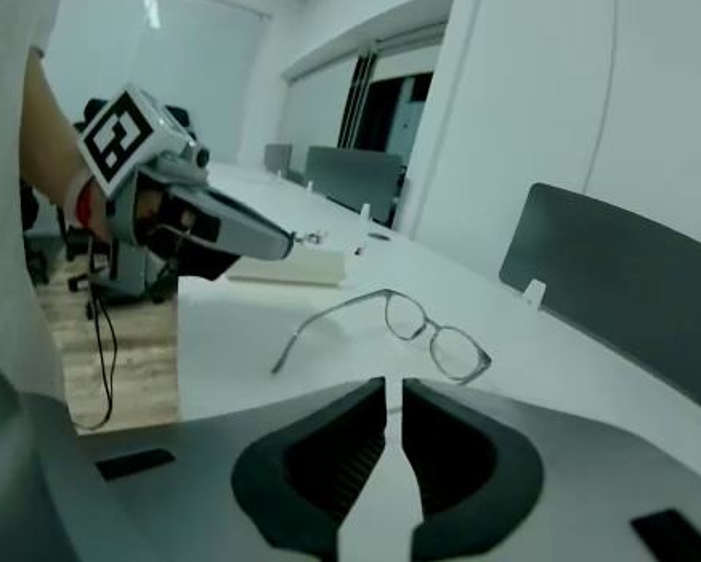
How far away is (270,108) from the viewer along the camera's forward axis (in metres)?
2.173

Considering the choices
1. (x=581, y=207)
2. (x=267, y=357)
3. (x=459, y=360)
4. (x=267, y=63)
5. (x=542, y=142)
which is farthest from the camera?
(x=267, y=63)

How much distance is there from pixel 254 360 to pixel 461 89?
942 mm

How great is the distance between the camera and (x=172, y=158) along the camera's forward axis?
165 mm

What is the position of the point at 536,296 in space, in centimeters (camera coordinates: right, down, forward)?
(40.0, 4.0, 43.3)

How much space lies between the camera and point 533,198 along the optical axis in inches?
16.38

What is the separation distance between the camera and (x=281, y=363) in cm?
22.5

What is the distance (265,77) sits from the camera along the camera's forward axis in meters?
1.996

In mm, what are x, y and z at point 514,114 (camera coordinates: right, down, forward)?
(461, -480, 505)

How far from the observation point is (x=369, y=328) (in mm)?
301

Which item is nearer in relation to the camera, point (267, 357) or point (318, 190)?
point (267, 357)

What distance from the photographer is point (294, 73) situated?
1892 millimetres

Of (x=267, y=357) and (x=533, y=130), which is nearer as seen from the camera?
(x=267, y=357)

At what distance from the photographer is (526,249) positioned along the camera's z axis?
1.463 feet

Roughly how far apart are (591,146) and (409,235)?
635 mm

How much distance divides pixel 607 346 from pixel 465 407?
54.2 centimetres

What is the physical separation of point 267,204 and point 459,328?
733 millimetres

